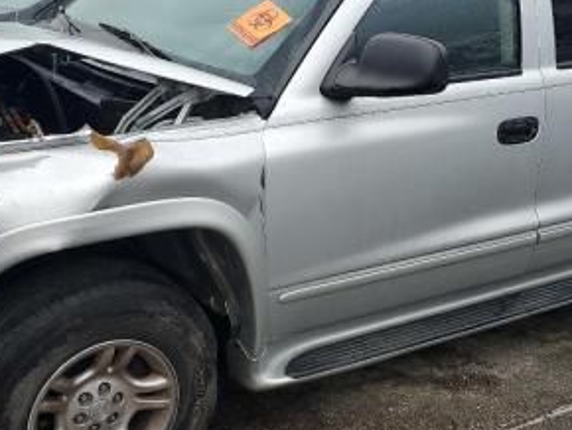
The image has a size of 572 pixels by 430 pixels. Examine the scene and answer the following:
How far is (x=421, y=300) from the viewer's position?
3685 mm

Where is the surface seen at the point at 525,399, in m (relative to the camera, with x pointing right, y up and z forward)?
(0.93, -0.72, 4.00)

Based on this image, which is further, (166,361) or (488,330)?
(488,330)

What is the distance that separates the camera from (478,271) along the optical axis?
3779mm

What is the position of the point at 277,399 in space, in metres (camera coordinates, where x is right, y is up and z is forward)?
(-0.03, -0.70, 3.93)

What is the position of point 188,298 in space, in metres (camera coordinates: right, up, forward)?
(-0.30, -0.26, 3.18)

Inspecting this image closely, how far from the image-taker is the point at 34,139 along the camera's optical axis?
3093 millimetres

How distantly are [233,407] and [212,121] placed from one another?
4.05ft

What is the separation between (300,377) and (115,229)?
904 mm

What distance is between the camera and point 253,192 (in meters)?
3.09

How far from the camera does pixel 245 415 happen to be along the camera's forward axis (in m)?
3.80

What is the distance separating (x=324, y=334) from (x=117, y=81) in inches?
44.2

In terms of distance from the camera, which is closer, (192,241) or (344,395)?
(192,241)

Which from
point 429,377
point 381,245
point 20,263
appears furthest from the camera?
point 429,377

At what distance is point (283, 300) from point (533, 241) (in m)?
1.14

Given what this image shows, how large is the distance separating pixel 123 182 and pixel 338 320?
0.99 m

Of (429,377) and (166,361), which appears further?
(429,377)

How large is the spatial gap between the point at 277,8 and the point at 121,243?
958mm

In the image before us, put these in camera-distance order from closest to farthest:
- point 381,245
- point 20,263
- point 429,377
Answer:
1. point 20,263
2. point 381,245
3. point 429,377

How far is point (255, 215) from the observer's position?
3119mm

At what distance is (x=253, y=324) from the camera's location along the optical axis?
328 centimetres

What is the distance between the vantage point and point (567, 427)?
381 cm

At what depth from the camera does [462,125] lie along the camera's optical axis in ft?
11.6
